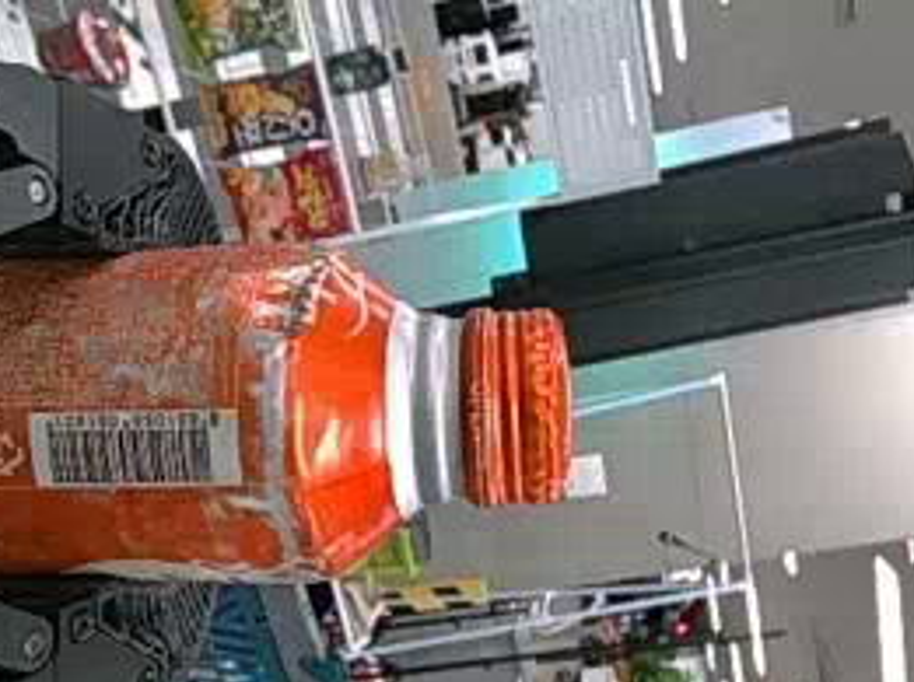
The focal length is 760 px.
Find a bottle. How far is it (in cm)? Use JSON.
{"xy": [152, 403], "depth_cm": 12.6}
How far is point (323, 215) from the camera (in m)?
1.486
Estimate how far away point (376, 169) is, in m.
1.298
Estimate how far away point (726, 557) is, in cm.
229.0
